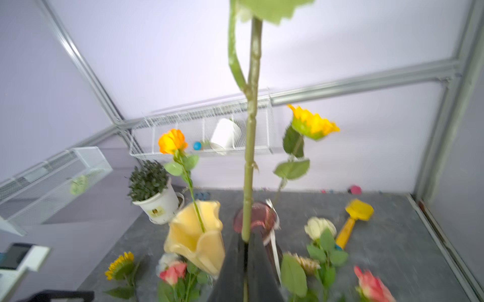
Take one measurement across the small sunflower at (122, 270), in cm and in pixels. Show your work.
True size ≈ 6.2 cm
Edge pixels: (115, 261), (127, 275)
Size in pixels = sqrt((127 - 115)^2 + (275 - 261)^2) = 18 px
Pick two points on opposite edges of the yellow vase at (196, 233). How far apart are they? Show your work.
True size ≈ 13.5 cm
Edge pixels: (169, 227), (222, 239)
Size in pixels = sqrt((222 - 169)^2 + (239 - 227)^2) = 54 px
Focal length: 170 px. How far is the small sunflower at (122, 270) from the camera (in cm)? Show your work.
Distance from the camera = focal length * true size / size in pixels = 170 * 6.2 / 18 = 58.6 cm
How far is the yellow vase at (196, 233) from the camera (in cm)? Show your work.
Distance from the camera = focal length * true size / size in pixels = 170 * 13.5 / 54 = 42.5 cm
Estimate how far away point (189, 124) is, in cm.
71.5
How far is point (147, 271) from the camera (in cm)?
58.7
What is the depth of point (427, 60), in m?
0.402
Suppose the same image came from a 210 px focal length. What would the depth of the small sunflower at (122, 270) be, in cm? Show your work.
Distance from the camera = focal length * true size / size in pixels = 210 * 6.2 / 18 = 72.3 cm
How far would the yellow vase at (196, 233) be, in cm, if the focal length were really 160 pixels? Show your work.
Distance from the camera = focal length * true size / size in pixels = 160 * 13.5 / 54 = 40.0 cm
